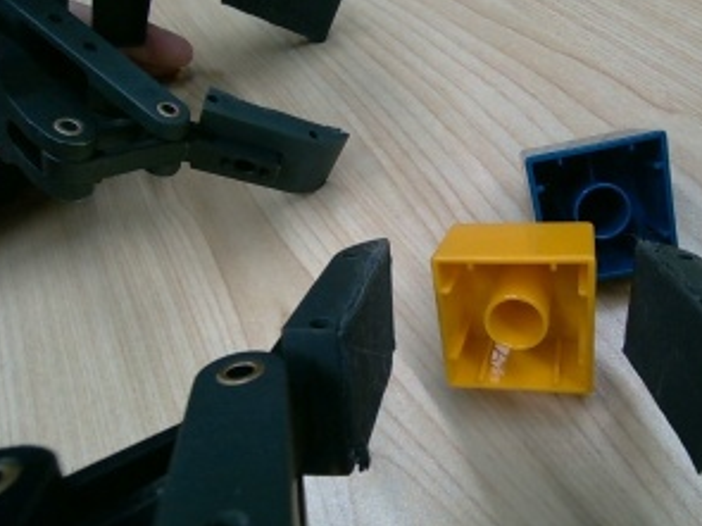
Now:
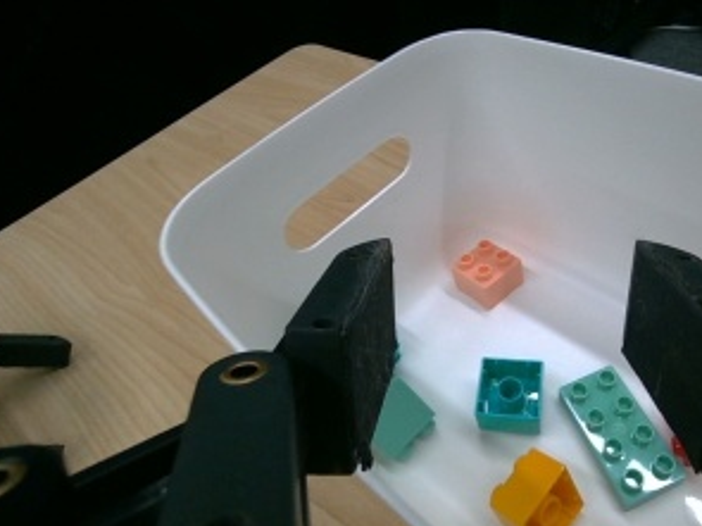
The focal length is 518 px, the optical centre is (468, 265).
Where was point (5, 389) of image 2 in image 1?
[232, 61]
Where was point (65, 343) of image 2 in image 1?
out of view
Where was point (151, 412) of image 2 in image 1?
[481, 123]
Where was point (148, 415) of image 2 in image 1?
[478, 126]
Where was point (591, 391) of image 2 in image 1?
out of view
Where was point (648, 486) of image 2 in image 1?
out of view
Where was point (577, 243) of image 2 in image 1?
out of view
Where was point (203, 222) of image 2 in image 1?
out of view
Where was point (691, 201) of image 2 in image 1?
out of view
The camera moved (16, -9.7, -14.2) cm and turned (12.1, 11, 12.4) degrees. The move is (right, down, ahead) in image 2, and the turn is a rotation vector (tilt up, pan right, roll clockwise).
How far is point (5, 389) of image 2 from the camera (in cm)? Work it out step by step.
Same point in image 1: (232, 61)
Lens distortion: small
Corrected for the turn = (232, 61) rotated by (-12.1, -11, -12.4) degrees = (85, 231)
Shift in y = 231 - 389 = -158 px
Pixels from centre = 231 - 265 = -34 px
Depth = (focal length * move down - pixels from centre * move ahead) / shift = (518 * (-9.7) - (-34) * (-14.2)) / (-158) = (-5024.6 - 482.8) / (-158) = -5507.4 / (-158) = 34.9 cm
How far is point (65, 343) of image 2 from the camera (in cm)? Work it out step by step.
Same point in image 1: out of view, so can't triangulate
Depth ~ 33.8 cm
